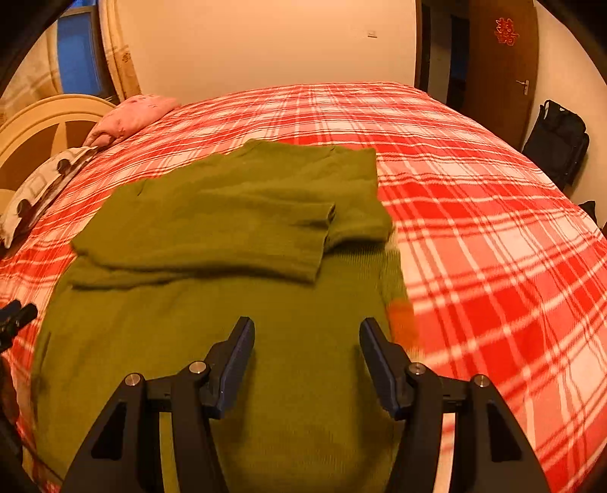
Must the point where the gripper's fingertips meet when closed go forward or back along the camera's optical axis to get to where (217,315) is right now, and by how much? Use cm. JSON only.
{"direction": "forward", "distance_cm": 2.1}

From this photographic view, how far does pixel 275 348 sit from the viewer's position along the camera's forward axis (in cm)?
13.3

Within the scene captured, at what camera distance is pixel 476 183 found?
254 mm

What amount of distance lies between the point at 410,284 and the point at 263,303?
0.106 metres

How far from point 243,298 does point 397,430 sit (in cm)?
13.0

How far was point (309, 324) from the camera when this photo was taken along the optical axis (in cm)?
14.2

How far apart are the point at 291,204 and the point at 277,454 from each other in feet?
0.614

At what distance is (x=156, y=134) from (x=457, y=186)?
2.797ft

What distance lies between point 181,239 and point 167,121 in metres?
0.918

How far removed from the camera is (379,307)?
0.476 ft

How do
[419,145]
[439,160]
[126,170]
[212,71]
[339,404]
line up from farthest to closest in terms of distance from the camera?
[212,71], [126,170], [419,145], [439,160], [339,404]

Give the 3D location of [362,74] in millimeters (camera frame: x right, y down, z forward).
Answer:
(487, -1600, 1500)

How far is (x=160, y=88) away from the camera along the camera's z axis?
1210mm

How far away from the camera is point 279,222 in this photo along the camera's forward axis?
0.632 feet

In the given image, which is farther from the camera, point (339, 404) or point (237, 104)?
point (237, 104)

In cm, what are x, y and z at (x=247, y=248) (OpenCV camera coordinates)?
(-4.4, -0.9, 17.5)

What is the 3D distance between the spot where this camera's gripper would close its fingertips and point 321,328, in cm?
1.4

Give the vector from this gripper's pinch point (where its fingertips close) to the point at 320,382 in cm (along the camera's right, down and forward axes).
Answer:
(0.7, 3.2, -1.2)

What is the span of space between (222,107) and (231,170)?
631mm

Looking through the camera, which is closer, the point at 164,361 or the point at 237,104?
the point at 164,361

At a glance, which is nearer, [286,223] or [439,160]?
[286,223]

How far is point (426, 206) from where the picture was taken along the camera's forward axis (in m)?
0.221

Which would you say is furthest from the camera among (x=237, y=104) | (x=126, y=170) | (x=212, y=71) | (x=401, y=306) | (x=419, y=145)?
(x=212, y=71)

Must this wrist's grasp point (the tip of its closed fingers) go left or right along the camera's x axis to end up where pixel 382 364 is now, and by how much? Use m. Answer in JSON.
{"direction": "right", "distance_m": 0.028}

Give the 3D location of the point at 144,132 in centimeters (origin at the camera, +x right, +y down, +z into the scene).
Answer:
(-68.1, -54.1, 69.7)

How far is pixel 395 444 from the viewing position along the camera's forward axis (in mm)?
87

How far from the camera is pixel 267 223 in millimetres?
193
